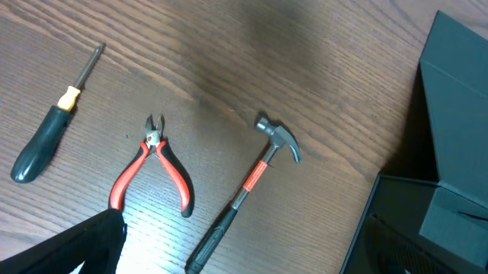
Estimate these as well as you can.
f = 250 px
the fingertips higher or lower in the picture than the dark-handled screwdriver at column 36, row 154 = Lower
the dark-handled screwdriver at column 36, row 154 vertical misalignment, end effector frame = Down: 0.04m
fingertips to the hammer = 0.19m
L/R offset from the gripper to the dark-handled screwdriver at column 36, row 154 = Left: 0.19m
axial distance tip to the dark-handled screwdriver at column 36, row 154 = 0.12m
